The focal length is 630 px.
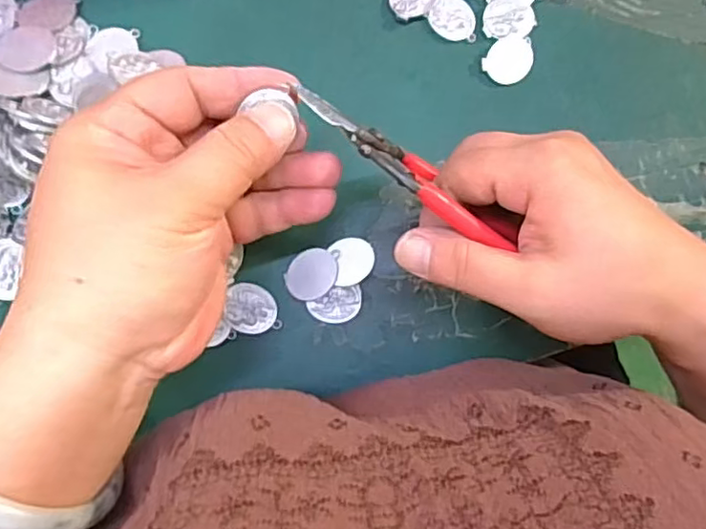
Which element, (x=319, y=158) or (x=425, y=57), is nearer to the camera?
(x=319, y=158)

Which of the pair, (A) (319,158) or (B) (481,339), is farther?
(B) (481,339)

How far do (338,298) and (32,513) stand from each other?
5.54 inches

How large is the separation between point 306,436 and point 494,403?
0.229 feet

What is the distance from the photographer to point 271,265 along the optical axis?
0.301 m

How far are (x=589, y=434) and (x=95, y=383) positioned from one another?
0.504ft

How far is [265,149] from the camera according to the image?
8.61 inches

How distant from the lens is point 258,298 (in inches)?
11.68

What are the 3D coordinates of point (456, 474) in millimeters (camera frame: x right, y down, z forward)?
(32, 65, 196)

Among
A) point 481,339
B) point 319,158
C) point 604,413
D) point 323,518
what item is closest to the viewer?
point 323,518

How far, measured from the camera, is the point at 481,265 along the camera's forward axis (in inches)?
8.71

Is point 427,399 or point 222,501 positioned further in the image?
point 427,399

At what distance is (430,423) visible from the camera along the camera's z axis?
9.37 inches

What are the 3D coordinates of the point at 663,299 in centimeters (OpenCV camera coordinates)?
(10.8, 1.2, 21.0)

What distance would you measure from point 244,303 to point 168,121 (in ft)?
0.328

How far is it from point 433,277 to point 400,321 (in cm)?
6.9

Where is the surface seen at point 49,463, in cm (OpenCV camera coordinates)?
(-9.1, 6.0, 20.7)

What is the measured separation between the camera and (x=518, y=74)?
306 millimetres

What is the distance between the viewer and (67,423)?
20.2 centimetres

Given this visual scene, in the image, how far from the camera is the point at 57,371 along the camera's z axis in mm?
195

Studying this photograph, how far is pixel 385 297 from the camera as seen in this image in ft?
0.979

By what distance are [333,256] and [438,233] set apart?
75mm

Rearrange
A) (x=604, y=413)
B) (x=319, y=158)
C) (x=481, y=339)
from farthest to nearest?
(x=481, y=339) > (x=319, y=158) > (x=604, y=413)
